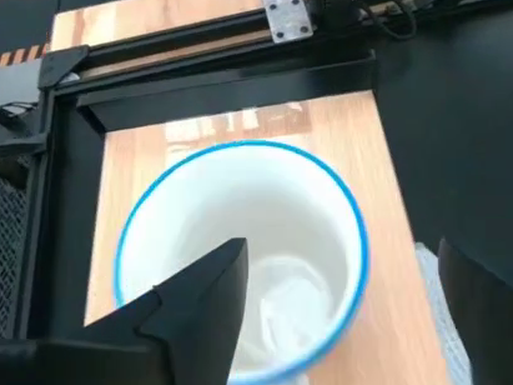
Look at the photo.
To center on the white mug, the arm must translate left.
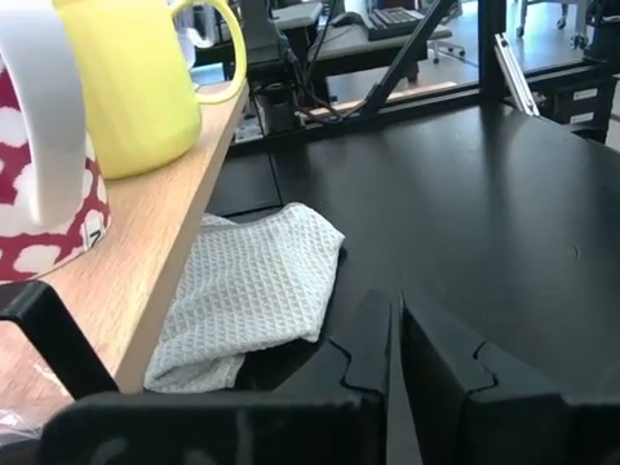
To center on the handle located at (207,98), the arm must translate left.
